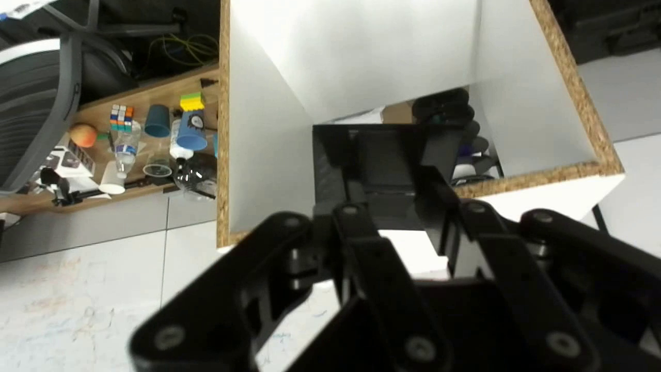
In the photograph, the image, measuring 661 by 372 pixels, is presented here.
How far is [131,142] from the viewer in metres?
1.338

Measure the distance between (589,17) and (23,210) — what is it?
2.622m

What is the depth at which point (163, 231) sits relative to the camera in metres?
1.929

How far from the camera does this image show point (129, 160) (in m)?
1.382

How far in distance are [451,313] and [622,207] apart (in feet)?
4.675

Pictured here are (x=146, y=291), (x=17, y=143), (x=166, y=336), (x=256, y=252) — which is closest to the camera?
(x=166, y=336)

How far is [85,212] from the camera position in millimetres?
2081

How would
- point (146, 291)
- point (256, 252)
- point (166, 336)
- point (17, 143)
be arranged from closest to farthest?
point (166, 336)
point (256, 252)
point (17, 143)
point (146, 291)

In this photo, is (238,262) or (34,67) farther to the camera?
(34,67)

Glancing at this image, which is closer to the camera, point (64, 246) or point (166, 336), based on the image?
point (166, 336)

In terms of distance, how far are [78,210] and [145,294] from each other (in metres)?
0.694

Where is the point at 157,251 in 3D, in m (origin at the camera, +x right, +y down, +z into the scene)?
(-0.868, 0.321, 1.891)

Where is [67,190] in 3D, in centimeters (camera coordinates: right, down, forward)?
(-121.2, 1.6, 174.5)

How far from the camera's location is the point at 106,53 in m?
1.203

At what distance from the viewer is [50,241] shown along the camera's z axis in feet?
6.739

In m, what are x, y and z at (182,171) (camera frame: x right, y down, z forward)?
(-0.625, -0.066, 1.591)

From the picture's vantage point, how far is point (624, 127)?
1256 millimetres

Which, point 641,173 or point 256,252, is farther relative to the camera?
point 641,173

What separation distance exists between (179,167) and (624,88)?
1681 millimetres

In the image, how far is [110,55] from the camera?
1.208 metres

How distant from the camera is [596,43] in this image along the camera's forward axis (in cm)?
120.5

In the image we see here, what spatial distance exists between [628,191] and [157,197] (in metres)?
2.041

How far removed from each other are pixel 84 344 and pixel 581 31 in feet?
7.722
